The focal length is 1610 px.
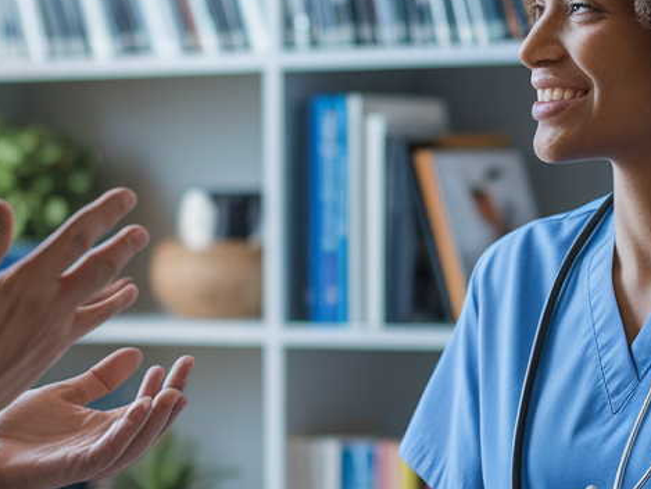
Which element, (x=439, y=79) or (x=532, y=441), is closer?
(x=532, y=441)

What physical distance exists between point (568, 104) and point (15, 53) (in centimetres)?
150

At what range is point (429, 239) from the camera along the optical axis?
264 cm

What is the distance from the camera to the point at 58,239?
41.4 inches

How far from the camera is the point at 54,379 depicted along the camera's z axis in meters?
3.01

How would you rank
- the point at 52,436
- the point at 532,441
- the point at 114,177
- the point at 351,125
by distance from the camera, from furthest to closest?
1. the point at 114,177
2. the point at 351,125
3. the point at 532,441
4. the point at 52,436

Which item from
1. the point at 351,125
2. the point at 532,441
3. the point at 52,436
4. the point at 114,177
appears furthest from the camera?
the point at 114,177

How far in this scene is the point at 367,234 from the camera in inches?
105

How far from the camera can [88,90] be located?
10.4ft

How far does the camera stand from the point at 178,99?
10.2 ft

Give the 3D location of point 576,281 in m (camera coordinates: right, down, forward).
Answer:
(0.26, 0.04, 1.72)

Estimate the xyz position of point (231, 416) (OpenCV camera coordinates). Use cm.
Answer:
(-18, 33, 307)

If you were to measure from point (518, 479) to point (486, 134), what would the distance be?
50.9 inches

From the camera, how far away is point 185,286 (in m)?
2.80

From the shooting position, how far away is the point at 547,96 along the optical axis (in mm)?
1699

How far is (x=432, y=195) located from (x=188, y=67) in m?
0.48

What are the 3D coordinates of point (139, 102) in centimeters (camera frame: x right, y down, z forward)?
(-37, -28, 314)

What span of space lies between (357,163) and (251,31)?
32 cm

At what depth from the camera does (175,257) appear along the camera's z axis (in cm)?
281

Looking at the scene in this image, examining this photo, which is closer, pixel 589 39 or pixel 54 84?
pixel 589 39

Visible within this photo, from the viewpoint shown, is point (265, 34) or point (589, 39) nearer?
point (589, 39)

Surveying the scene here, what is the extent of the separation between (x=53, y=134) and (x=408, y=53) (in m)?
0.76

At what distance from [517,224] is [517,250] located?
0.90 m
